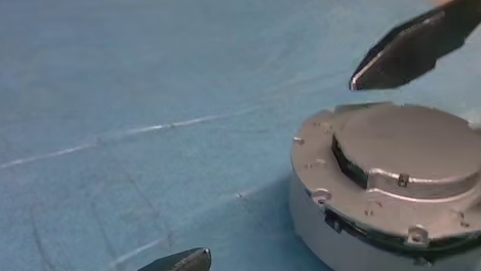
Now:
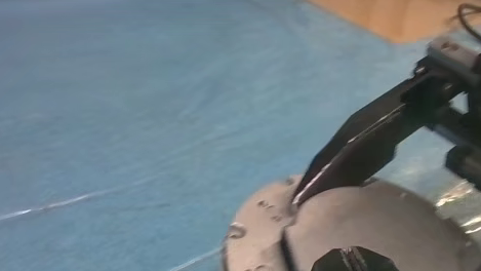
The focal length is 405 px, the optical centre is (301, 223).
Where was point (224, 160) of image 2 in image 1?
[306, 101]
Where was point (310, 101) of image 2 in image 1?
hidden
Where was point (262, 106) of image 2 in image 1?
[335, 58]
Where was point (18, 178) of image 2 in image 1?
[147, 101]
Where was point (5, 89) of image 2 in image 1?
[123, 28]
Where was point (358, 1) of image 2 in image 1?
out of view
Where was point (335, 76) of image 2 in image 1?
hidden
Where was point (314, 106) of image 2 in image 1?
hidden
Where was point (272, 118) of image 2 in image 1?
[344, 70]
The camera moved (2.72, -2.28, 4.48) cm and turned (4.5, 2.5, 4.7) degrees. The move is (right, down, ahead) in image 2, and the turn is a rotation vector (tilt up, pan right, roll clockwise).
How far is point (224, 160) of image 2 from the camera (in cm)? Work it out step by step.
In image 1: (306, 101)
Lens distortion: small
Without the rotation = (306, 101) rotated by (-4.5, -2.5, -4.7) degrees = (280, 136)
Shift in x = 280 - 224 = 56 px
Pixels from centre = 280 - 301 = -21 px
Depth = (focal length * move right - pixels from centre * move ahead) / shift = (405 * 2.72 - (-21) * 4.48) / 56 = (1101.6 - (-94.08)) / 56 = 1195.68 / 56 = 21.4 cm
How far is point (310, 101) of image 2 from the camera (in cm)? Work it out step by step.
In image 1: hidden, so can't triangulate
Depth ~ 26.7 cm
